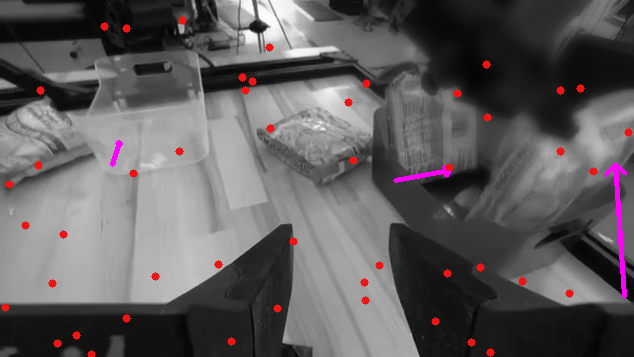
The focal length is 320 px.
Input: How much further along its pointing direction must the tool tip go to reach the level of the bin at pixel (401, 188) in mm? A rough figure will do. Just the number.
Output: 203
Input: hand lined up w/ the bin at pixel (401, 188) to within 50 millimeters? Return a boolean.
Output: false
